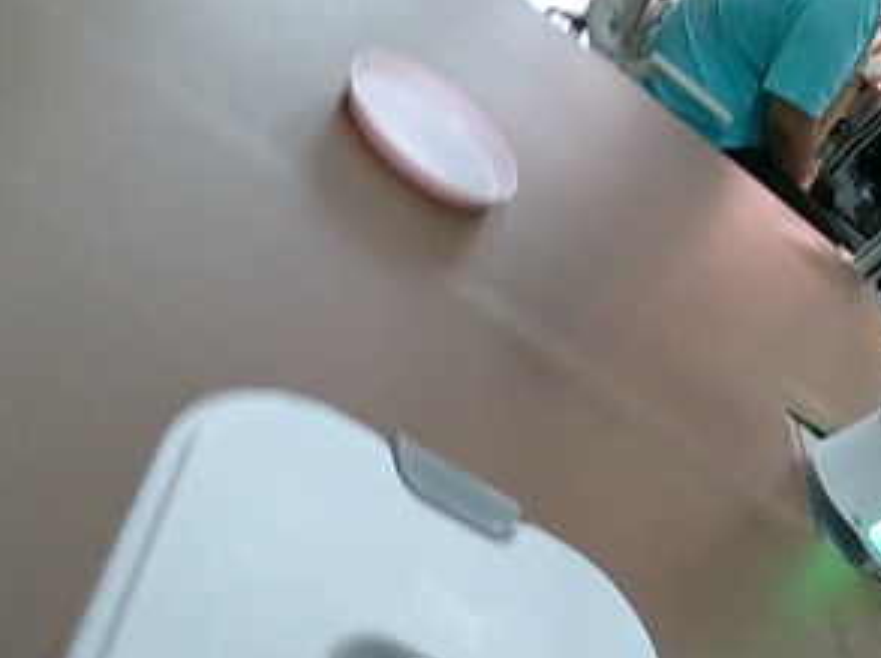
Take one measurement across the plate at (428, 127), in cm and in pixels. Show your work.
Physical size: about 18.5 cm
Edges: (356, 58), (500, 203)
Apparent size = sqrt((500 - 356)^2 + (203 - 58)^2) = 204 px
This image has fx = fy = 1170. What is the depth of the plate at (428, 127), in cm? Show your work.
Distance = focal length * physical size / apparent size = 1170 * 18.5 / 204 = 106.1 cm
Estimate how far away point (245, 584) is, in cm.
40.0
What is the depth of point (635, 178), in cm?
140.8
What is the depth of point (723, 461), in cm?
105.2
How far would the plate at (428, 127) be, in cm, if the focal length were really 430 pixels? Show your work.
Distance = focal length * physical size / apparent size = 430 * 18.5 / 204 = 39.0 cm
